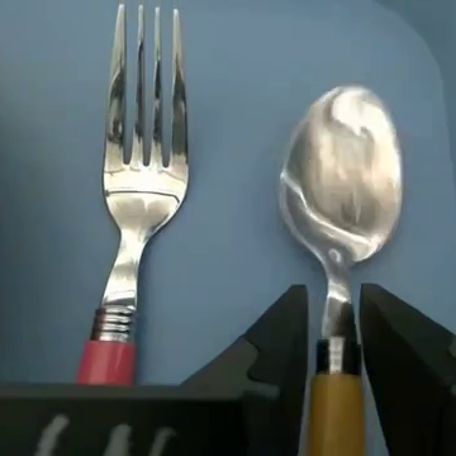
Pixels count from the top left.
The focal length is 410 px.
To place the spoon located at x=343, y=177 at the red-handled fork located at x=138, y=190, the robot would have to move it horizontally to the left in the image.
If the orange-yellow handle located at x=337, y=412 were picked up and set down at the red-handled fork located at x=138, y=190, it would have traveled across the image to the left.
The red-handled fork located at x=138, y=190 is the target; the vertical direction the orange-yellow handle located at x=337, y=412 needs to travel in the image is up.
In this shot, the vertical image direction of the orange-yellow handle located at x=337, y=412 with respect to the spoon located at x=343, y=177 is down.
